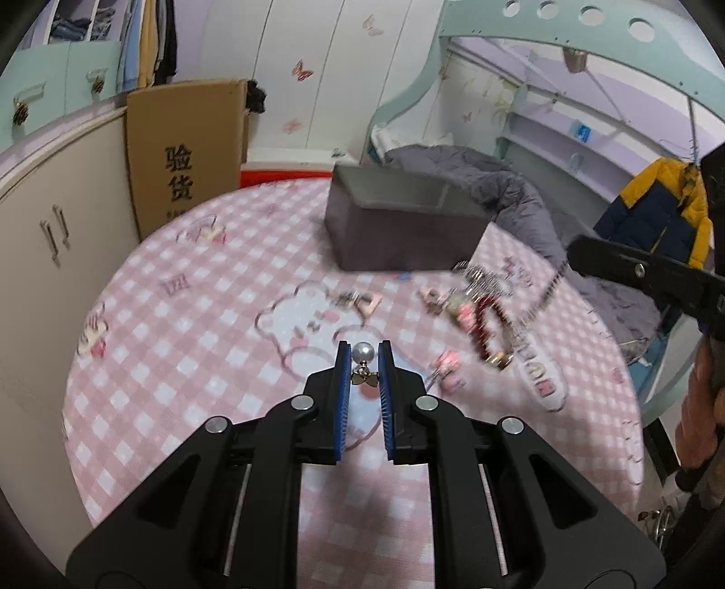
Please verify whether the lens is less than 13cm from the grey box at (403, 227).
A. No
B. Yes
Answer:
A
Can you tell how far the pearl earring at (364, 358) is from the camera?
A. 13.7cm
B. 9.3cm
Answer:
A
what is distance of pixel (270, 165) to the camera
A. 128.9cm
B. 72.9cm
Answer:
A
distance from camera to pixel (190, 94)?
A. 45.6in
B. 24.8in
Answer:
B
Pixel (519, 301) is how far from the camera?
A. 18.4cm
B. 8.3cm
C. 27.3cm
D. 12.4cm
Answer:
C
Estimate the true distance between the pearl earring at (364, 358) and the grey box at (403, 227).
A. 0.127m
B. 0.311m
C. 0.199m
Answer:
A
